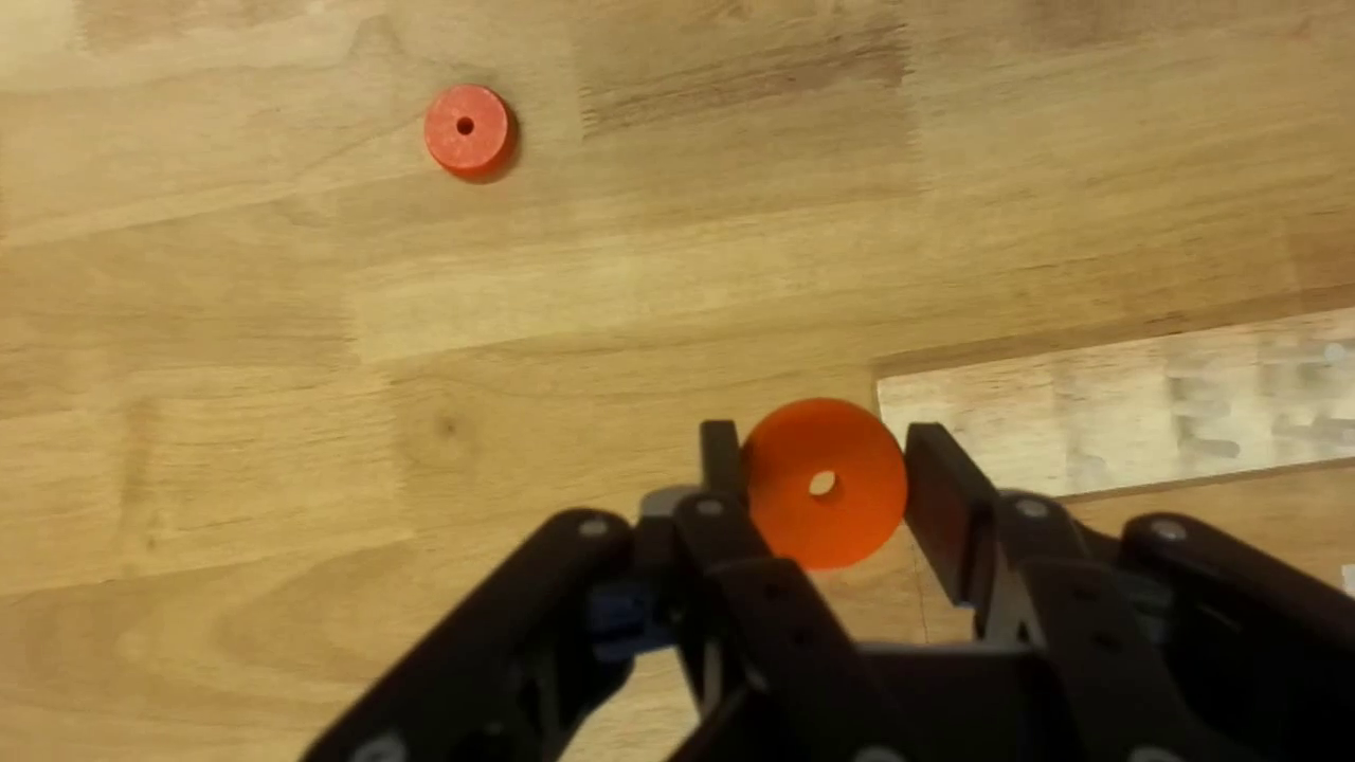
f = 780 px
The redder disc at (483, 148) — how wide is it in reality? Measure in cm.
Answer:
That'd be about 3.9 centimetres.
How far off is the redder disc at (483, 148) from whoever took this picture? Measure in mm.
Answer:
The depth is 316 millimetres.
